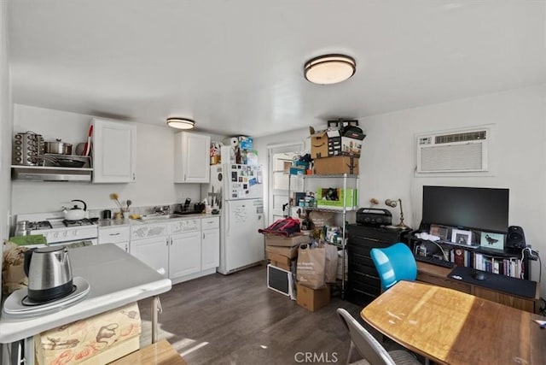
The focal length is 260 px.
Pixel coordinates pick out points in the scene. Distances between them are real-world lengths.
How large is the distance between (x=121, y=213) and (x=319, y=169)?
283 cm

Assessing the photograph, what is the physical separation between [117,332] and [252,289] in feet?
8.43

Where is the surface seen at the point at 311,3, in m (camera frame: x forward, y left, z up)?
(1.28, -0.19, 0.88)

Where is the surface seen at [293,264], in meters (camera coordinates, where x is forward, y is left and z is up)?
(3.26, -0.26, -1.03)

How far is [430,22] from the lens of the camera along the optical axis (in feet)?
4.67

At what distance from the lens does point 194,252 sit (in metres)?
3.83

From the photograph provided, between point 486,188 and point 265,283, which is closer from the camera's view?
point 486,188

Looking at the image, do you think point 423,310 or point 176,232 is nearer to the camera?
point 423,310

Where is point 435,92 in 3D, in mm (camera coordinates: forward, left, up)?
(2480, -1558, 859)

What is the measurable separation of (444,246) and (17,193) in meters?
4.71

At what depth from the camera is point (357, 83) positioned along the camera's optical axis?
2271mm

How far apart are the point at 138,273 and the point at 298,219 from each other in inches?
108

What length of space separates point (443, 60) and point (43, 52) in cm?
279

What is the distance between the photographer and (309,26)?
1459 millimetres

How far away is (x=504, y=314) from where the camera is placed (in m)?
1.48

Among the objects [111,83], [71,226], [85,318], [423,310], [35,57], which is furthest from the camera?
[71,226]

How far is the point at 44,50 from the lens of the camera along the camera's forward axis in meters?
1.74

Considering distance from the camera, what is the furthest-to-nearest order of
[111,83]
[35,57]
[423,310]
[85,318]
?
[111,83] → [35,57] → [423,310] → [85,318]

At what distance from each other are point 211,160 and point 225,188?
0.67 meters

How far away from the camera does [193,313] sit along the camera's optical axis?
9.32 feet

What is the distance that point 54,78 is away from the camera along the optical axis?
87.0 inches

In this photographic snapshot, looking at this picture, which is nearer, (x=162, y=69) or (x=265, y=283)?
(x=162, y=69)

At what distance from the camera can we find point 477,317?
1.45 m
